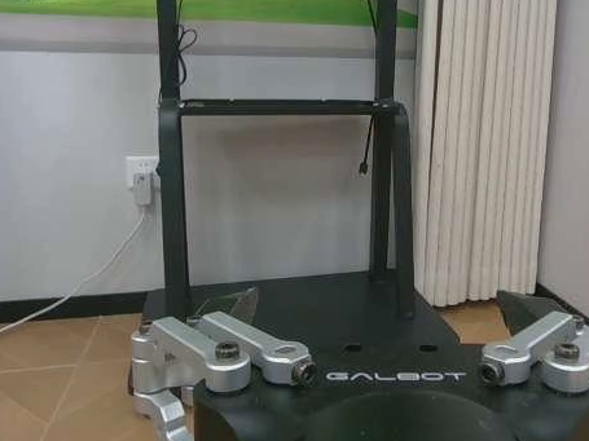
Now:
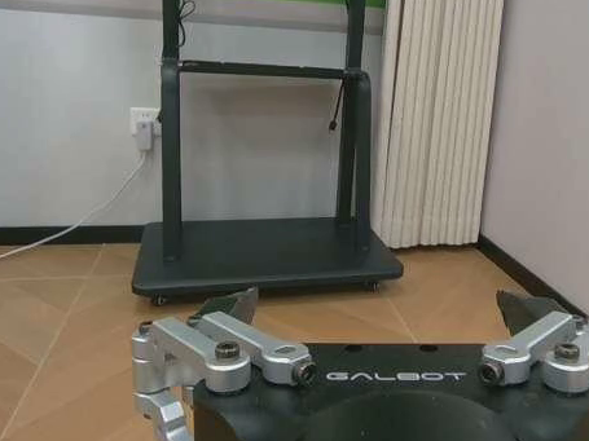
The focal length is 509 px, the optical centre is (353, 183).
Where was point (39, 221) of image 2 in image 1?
[26, 294]
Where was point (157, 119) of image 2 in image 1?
[156, 170]
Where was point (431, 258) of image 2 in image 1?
[482, 315]
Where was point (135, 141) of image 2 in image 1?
[132, 196]
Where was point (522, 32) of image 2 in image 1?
[582, 49]
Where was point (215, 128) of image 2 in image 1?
[225, 176]
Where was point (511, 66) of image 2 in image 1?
[570, 88]
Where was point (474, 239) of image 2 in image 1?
[531, 291]
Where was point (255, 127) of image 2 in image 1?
[272, 172]
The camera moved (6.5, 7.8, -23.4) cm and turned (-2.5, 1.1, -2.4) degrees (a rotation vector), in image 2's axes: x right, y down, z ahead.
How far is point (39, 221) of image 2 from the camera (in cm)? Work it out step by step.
Match in image 1: (26, 294)
Lens distortion: small
Without the rotation = (26, 294) rotated by (2.5, -1.1, 2.4) degrees = (11, 258)
Disparity in y = 258 - 221 = 37 px
Pixels from centre = 258 - 183 = 75 px
Depth = (focal length * move down - pixels from centre * move ahead) / disparity = (509 * 7.8 - 75 * (-23.4)) / 37 = (3970.2 - (-1755)) / 37 = 5725.2 / 37 = 154.7 cm
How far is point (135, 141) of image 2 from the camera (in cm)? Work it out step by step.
Match in image 1: (132, 196)
Lens distortion: small
Without the rotation = (132, 196) rotated by (2.5, -1.1, 2.4) degrees = (120, 164)
Disparity in y = 164 - 141 = 23 px
Pixels from centre = 164 - 183 = -19 px
Depth = (focal length * move down - pixels from centre * move ahead) / disparity = (509 * 7.8 - (-19) * (-23.4)) / 23 = (3970.2 - 444.6) / 23 = 3525.6 / 23 = 153.3 cm
